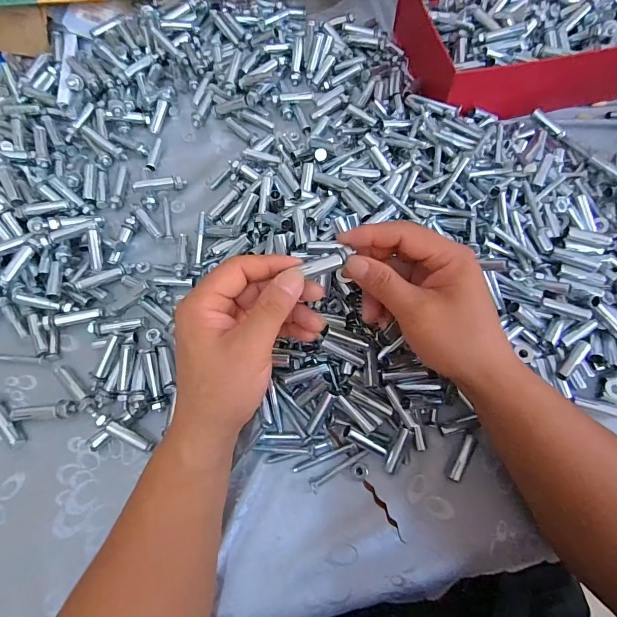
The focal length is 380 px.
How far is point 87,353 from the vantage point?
36.0cm

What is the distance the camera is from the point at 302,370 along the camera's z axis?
33.8 centimetres

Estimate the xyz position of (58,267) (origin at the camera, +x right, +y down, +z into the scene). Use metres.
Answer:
(-0.242, -0.040, 0.373)

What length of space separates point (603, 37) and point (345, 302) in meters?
0.421

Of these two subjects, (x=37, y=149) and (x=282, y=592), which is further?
(x=37, y=149)

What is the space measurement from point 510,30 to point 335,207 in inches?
11.12

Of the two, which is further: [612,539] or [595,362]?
[595,362]

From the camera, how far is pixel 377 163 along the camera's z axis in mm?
360

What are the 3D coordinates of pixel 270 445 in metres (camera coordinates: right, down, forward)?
(-0.032, 0.115, 0.329)

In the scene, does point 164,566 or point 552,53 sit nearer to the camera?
point 164,566

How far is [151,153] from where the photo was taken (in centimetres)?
43.1

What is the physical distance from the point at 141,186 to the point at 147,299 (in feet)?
0.414

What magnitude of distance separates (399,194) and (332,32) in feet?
0.857

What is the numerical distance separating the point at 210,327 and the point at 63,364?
0.683 feet

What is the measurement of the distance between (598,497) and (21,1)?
2.434 ft

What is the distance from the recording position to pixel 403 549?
30.6cm

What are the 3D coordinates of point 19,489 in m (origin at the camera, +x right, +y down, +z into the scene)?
(-0.238, 0.149, 0.329)

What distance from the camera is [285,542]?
308 millimetres

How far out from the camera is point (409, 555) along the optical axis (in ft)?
0.999

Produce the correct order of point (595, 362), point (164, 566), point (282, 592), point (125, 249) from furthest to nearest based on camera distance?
point (125, 249) > point (595, 362) > point (282, 592) > point (164, 566)

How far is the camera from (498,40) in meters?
0.398

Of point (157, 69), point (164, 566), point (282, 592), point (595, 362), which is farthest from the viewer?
point (157, 69)

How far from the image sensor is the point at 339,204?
0.359m
